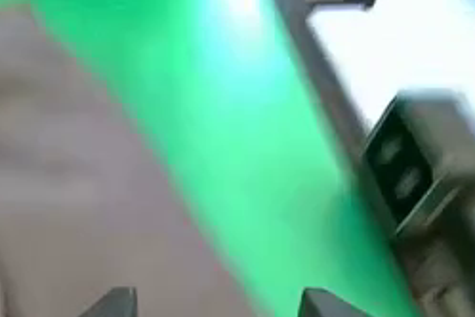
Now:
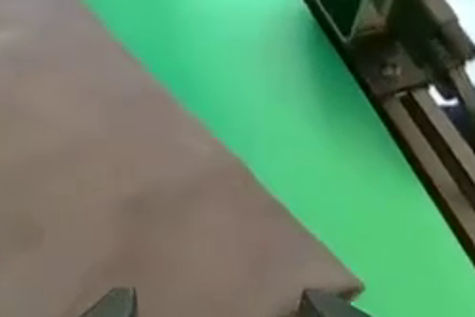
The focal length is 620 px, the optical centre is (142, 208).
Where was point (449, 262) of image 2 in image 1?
out of view
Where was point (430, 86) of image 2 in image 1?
[461, 286]
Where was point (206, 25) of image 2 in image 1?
[254, 183]
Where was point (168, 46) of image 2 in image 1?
[216, 197]
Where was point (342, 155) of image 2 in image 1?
out of view
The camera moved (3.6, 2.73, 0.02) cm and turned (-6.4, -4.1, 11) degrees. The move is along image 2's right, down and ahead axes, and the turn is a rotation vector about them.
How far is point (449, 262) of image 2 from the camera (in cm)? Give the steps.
In image 1: out of view, so can't triangulate
Estimated depth ≈ 20.3 cm
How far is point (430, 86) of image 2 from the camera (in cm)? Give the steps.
In image 1: (461, 286)
Lens distortion: small
Corrected for the turn = (461, 286) rotated by (6.4, 4.1, -11) degrees = (521, 150)
Parallax in x = 521 - 430 = 91 px
Pixels from centre = 521 - 142 = 379 px
Depth = (focal length · move right - pixels from centre · move ahead) / parallax = (620 · 3.6 - 379 · 0.02) / 91 = (2232 - 7.58) / 91 = 2224.42 / 91 = 24.4 cm
